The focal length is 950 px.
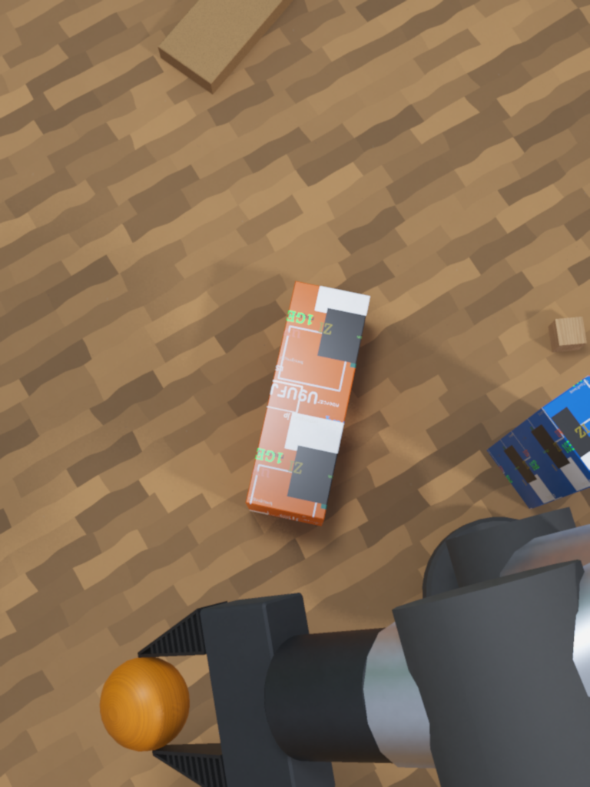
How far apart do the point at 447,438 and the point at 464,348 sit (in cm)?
9.2

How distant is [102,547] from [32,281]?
275 millimetres

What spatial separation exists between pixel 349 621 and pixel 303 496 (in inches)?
5.54

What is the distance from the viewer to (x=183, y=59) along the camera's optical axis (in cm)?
97.5

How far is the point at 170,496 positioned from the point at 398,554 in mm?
223

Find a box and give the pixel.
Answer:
[307,403]

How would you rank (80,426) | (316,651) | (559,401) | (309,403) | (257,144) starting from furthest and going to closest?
1. (257,144)
2. (80,426)
3. (309,403)
4. (559,401)
5. (316,651)

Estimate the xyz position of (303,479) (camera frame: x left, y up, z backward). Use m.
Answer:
(-0.007, -0.075, -0.828)

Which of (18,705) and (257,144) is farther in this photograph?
(257,144)

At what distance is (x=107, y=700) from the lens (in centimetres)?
65.0

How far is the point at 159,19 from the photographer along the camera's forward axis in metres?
1.01

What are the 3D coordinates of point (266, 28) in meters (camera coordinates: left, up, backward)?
(0.030, 0.385, -1.000)

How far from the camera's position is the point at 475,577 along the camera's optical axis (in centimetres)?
73.3

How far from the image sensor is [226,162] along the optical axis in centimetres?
97.5

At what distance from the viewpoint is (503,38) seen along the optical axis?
3.296 feet

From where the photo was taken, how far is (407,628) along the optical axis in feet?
1.60

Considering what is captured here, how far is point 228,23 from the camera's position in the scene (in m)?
0.98

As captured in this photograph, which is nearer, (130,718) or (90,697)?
(130,718)
